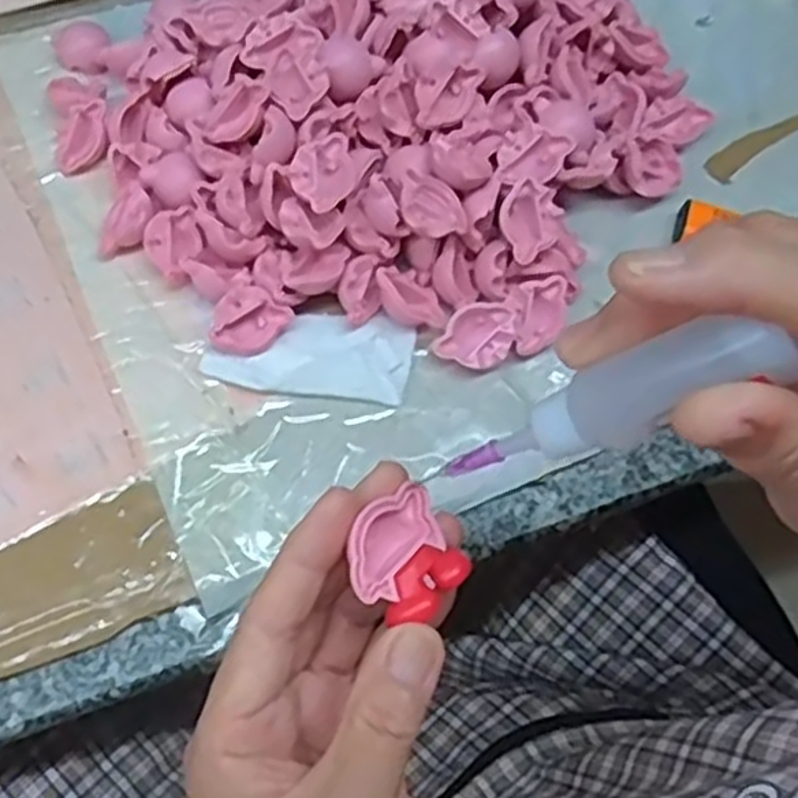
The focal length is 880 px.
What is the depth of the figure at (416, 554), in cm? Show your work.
Opposite edges: (364, 507), (437, 620)
Actual span ≈ 3.9 cm
Span in pixels = √((437 − 364)² + (620 − 507)²) = 135 px
Distance = focal length × actual span ÷ span in pixels = 880 × 3.9 ÷ 135 = 25.4 cm
